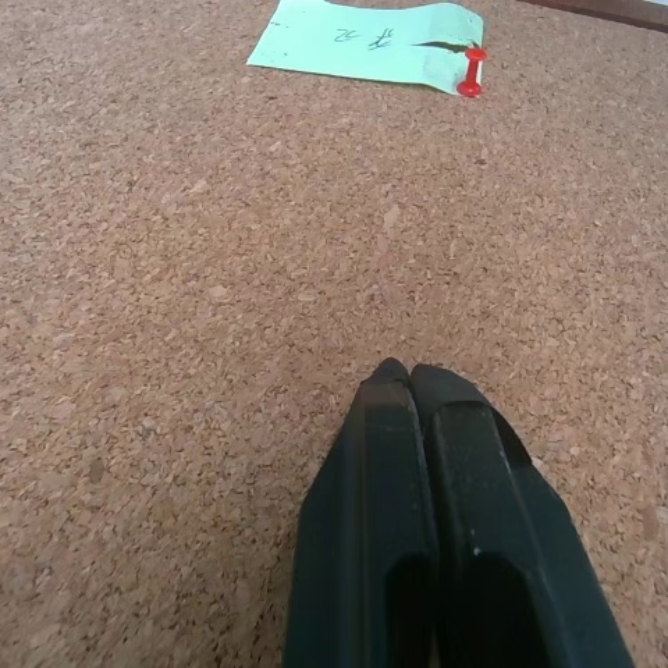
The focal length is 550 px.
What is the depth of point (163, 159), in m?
0.14
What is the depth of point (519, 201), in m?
0.14
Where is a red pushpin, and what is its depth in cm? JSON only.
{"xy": [473, 73], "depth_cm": 17.7}
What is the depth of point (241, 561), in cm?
8.7
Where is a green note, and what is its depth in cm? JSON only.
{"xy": [365, 41], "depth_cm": 18.8}
